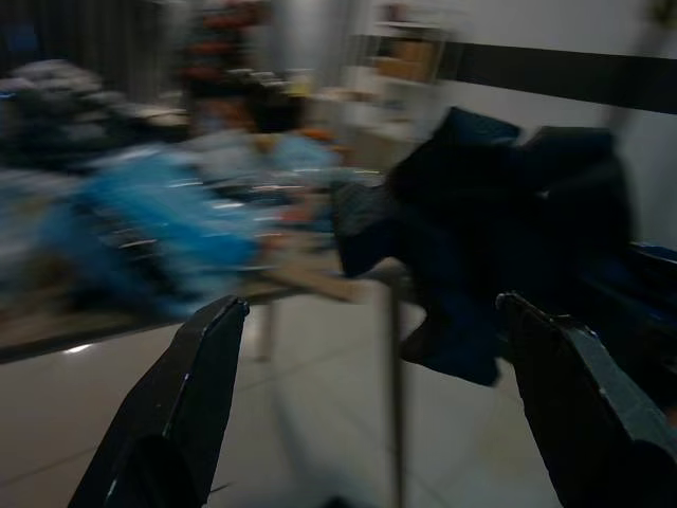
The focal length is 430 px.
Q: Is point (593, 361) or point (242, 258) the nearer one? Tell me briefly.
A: Point (593, 361) sits closer.
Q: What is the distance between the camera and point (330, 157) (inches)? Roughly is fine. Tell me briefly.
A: Roughly 28 inches from the viewpoint.
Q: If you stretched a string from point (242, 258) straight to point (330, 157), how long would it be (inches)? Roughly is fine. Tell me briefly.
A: About 12 inches.
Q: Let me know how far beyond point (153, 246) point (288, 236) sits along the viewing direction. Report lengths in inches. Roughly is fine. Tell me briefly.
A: By about 5 inches.
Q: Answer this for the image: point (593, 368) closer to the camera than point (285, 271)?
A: yes
